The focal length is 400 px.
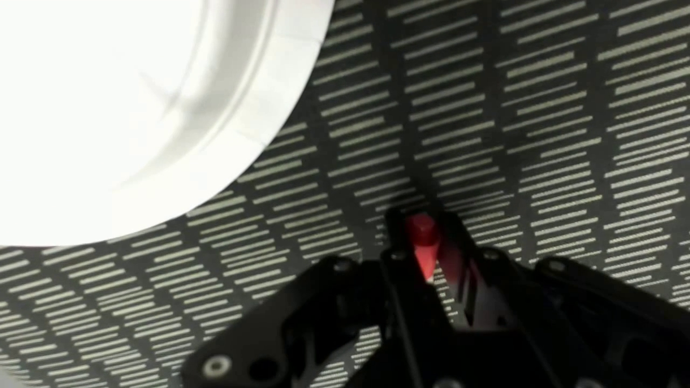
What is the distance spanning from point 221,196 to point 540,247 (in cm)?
14.4

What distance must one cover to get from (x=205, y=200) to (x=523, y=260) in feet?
0.478

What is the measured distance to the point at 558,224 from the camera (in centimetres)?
17.5

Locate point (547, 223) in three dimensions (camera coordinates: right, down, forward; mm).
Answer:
(88, 13, 175)

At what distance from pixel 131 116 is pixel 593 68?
0.159 m

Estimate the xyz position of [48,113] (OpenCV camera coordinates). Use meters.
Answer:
(-0.102, -0.028, 0.135)

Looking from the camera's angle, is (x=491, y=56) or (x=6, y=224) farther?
(x=6, y=224)

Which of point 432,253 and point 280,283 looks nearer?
point 432,253

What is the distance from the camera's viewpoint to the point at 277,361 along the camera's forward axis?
0.280 feet

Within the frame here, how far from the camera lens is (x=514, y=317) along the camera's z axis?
91 mm

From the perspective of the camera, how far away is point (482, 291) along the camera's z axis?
11.3 cm

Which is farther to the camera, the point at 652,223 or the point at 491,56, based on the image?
the point at 652,223

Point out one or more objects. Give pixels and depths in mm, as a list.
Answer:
- orange sharpie (423, 231): 154 mm

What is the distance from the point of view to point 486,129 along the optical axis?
147 millimetres

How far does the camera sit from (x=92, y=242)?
169 millimetres

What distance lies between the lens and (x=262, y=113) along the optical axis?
0.450 ft

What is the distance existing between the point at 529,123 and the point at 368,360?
0.107 meters

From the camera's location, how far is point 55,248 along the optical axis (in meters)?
0.174
